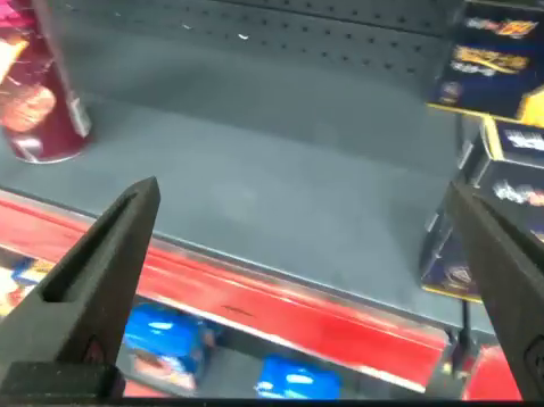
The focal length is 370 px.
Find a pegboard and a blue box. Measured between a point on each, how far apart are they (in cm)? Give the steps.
Pegboard: at (382, 52), depth ≈ 42.3 cm
Blue box: at (291, 380), depth ≈ 43.9 cm
Gap across the image ≈ 39.7 cm
Depth gap = 43.9 - 42.3 = 1.6 cm
Total distance = √(gap across the image² + depth gap²) = √(39.7² + 1.6²) = 39.7 cm
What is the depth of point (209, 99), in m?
0.374
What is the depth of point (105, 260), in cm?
8.6
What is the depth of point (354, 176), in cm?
30.1
